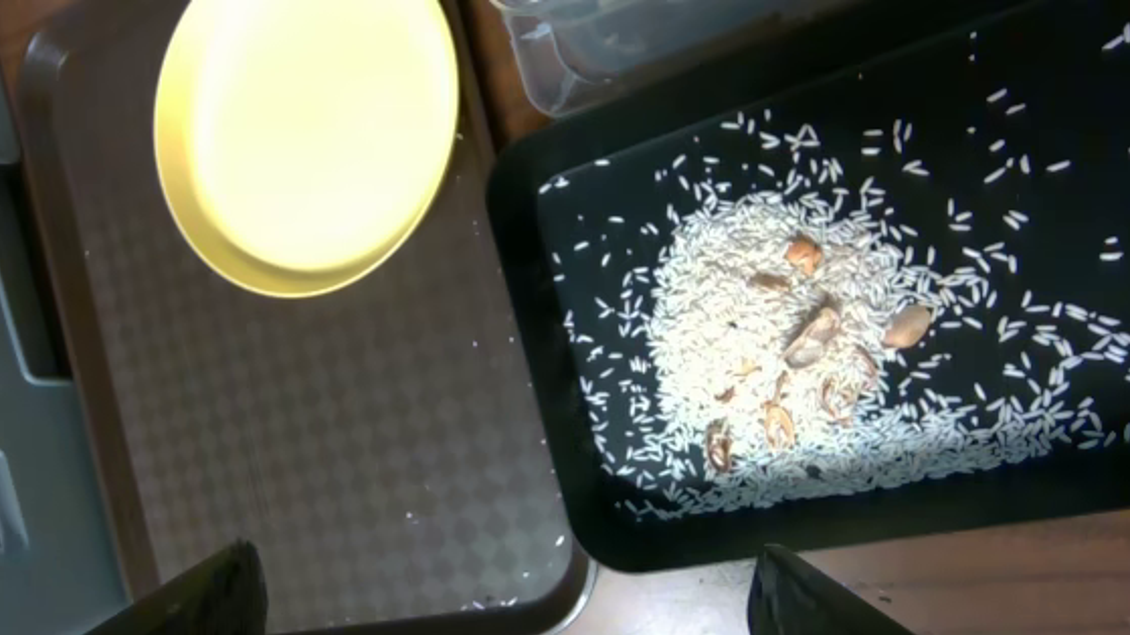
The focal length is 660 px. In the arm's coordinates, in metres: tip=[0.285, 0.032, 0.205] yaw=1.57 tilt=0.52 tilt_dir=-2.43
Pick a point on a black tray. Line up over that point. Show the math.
Black tray: at (906, 39)
Spot straight below the gripper: (668, 421)
Gap right in the image: about 0.089 m
Gap up in the image: about 0.153 m
Image right, in the arm's axes = (cos(yaw), sin(yaw)) = (cos(1.57), sin(1.57)) = (0.001, 1.000)
Image up, in the arm's axes = (-sin(yaw), cos(yaw)) = (-1.000, 0.001)
Move = gap right * image right + gap up * image up = 0.089 * (0.001, 1.000) + 0.153 * (-1.000, 0.001) = (-0.153, 0.089) m
Goal = tip + move = (0.285, 0.032) + (-0.153, 0.089) = (0.132, 0.121) m
Distance to move = sqrt((-0.153)^2 + 0.089^2) = 0.177 m
Lined up before the move (within 0.02 m)? 0.177 >= 0.02, so no
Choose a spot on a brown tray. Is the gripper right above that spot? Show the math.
Brown tray: at (314, 427)
Spot straight below the gripper: (668, 421)
Gap right in the image: about -0.190 m
Gap up in the image: about -0.013 m
Image right, in the arm's axes = (cos(yaw), sin(yaw)) = (cos(1.57), sin(1.57)) = (0.001, 1.000)
Image up, in the arm's axes = (-sin(yaw), cos(yaw)) = (-1.000, 0.001)
Move = gap right * image right + gap up * image up = -0.190 * (0.001, 1.000) + (-0.013) * (-1.000, 0.001) = (0.013, -0.190) m
Goal = tip + move = (0.285, 0.032) + (0.013, -0.190) = (0.298, -0.158) m
Distance to move = sqrt(0.013^2 + (-0.190)^2) = 0.190 m
Lined up (within 0.02 m)? 0.190 >= 0.02, so no
